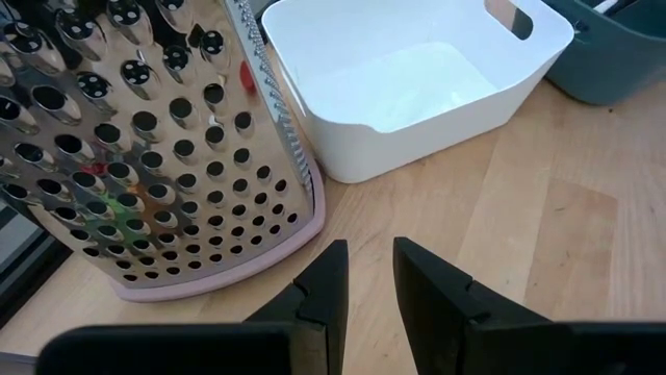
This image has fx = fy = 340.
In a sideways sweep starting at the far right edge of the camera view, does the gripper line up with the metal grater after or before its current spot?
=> after
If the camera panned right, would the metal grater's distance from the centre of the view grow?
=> yes
